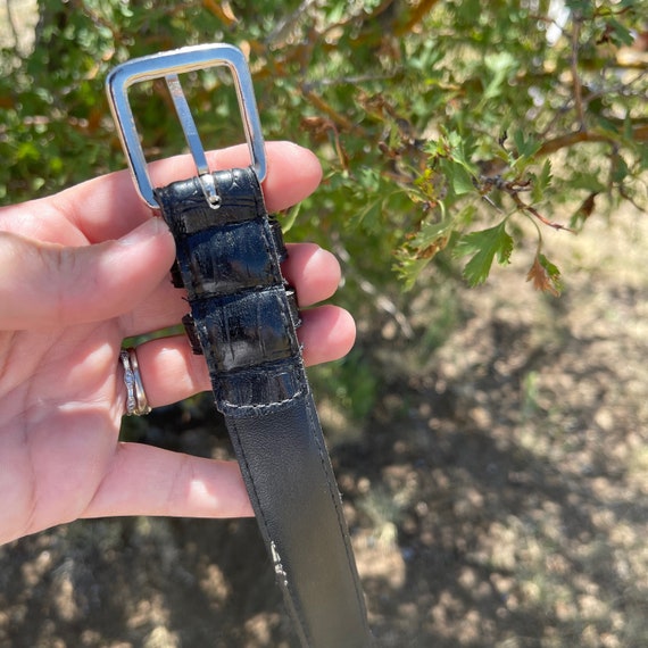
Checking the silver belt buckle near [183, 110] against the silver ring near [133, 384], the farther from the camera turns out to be the silver ring.
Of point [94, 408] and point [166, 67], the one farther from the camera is point [94, 408].
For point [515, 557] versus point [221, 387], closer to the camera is point [221, 387].
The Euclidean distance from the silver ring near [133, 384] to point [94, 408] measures 0.6 inches.
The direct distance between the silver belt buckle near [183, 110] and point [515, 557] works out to 10.1 inches.
